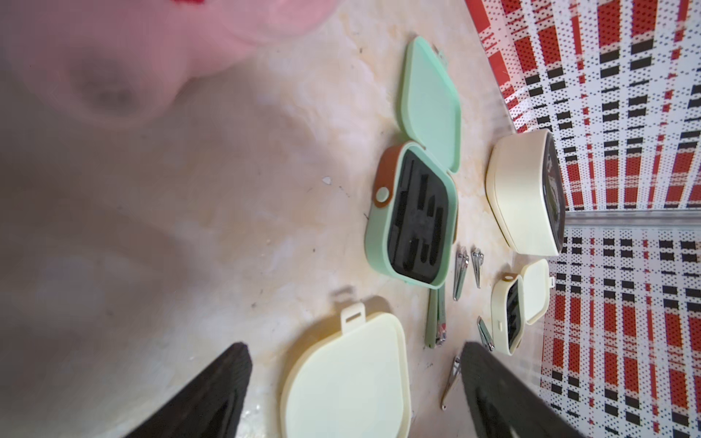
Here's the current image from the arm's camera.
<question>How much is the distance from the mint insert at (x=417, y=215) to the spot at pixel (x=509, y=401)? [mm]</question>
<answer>164</answer>
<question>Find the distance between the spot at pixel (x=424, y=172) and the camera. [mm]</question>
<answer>232</answer>
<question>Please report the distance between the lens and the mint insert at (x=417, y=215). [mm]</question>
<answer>223</answer>
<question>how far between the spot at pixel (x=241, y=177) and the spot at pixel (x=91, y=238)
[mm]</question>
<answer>60</answer>
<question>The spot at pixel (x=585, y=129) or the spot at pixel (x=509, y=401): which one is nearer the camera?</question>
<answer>spot at pixel (x=509, y=401)</answer>
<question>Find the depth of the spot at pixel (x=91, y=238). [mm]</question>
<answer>91</answer>
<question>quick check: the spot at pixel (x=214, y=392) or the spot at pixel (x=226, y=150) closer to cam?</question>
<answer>spot at pixel (x=214, y=392)</answer>
